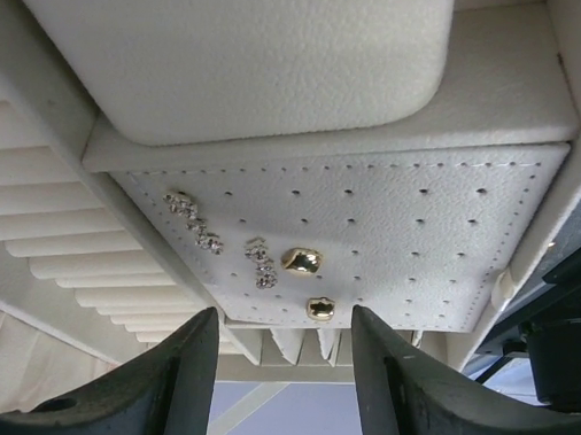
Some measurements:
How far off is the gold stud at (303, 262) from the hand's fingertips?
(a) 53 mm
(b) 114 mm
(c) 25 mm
c
